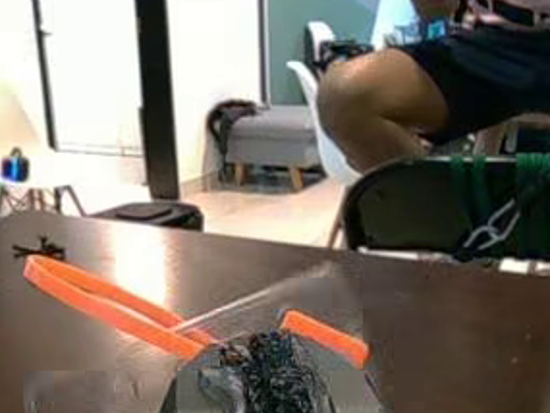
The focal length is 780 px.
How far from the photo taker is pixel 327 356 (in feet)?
0.318

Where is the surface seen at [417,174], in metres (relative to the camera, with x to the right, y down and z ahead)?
(0.184, -0.040, 1.065)

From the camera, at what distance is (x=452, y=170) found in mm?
1042

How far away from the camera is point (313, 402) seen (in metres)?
0.087

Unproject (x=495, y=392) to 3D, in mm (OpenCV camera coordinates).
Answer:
(135, 116, 495)

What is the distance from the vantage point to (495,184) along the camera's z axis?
102.8 centimetres

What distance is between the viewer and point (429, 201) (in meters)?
1.074

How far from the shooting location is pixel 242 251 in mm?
782

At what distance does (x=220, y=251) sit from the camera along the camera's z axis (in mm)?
785

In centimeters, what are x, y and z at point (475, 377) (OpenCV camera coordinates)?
(12.8, 11.1, 51.7)

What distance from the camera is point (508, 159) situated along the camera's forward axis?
1.012 m

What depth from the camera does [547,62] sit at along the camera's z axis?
1.306 meters
